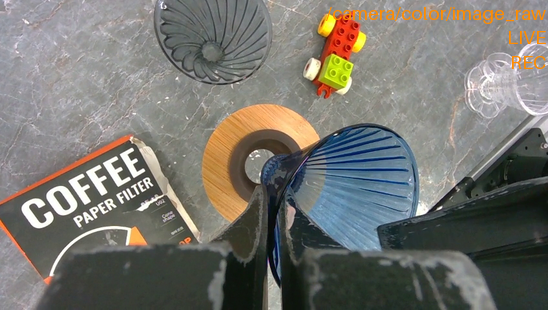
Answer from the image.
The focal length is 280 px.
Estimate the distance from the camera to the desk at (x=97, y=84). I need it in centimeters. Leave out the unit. 30.9
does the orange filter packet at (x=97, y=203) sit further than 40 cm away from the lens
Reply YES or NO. NO
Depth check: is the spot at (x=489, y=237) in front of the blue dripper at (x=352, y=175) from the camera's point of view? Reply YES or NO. YES
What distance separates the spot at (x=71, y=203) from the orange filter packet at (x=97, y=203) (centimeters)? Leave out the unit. 2.2
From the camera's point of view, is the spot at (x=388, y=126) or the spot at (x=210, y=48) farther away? spot at (x=388, y=126)
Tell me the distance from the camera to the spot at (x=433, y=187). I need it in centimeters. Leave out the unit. 45.0
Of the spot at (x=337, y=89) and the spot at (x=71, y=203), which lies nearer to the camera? spot at (x=71, y=203)
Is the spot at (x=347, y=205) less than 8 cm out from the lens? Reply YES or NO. NO
